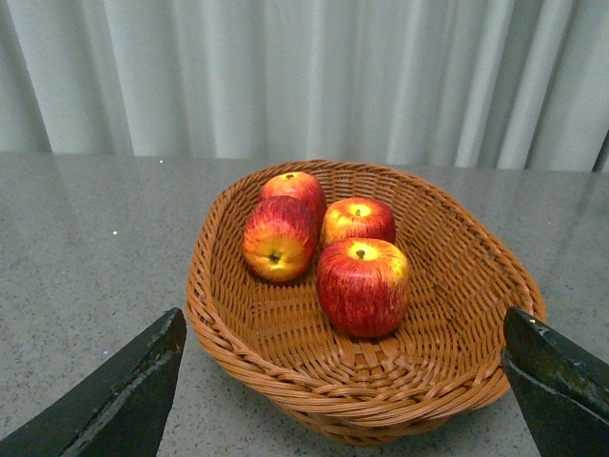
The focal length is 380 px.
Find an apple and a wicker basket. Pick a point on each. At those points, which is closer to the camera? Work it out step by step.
Apple: at (363, 275), depth ≈ 25.6 cm
Wicker basket: at (364, 392), depth ≈ 17.7 cm
Comparison: 17.7 < 25.6
Closer to the camera: wicker basket
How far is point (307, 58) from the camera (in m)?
0.592
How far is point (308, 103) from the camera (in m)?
0.623
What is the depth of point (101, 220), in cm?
46.7
